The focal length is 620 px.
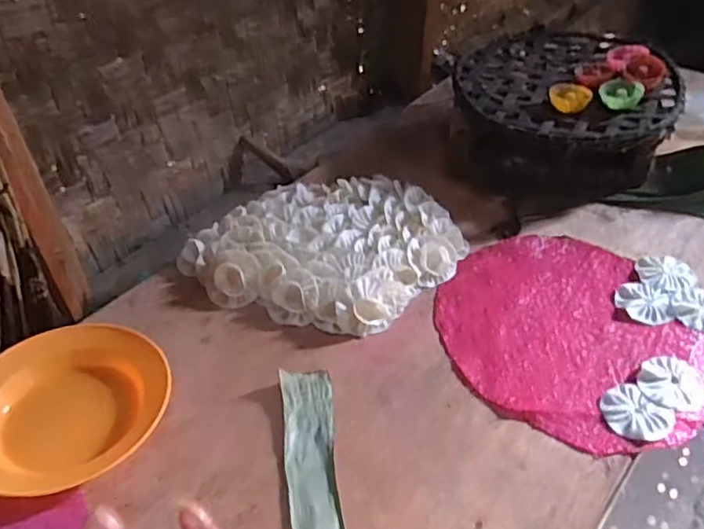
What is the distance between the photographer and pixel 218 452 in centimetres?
64.7

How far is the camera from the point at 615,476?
607 mm

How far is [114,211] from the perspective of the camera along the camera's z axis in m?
1.02

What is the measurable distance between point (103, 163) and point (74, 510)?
558 millimetres

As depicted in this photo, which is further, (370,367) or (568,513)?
(370,367)

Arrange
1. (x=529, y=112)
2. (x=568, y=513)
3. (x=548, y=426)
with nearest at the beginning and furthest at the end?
(x=568, y=513), (x=548, y=426), (x=529, y=112)

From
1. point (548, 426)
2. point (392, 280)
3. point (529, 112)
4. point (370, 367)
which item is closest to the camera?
point (548, 426)

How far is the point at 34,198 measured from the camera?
80.6 cm

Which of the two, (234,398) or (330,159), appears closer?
(234,398)

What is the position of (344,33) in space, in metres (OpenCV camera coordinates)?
(-0.010, -0.454, 1.286)

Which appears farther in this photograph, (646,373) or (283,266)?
(283,266)

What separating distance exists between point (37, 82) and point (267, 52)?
41.5cm

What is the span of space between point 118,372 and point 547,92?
75.6 cm

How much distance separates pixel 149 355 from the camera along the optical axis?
0.74 m

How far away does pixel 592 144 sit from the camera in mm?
884

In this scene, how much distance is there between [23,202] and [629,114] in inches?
33.17

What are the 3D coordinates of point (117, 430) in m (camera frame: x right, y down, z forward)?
(-0.256, 0.184, 0.681)

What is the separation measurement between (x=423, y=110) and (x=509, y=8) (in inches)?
31.34

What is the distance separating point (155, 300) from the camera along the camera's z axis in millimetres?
848

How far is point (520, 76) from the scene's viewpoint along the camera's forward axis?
1.05 meters

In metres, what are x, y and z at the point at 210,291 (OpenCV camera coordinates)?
(-0.187, 0.039, 0.843)

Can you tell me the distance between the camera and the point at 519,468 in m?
0.61

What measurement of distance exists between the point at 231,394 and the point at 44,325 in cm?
26.3
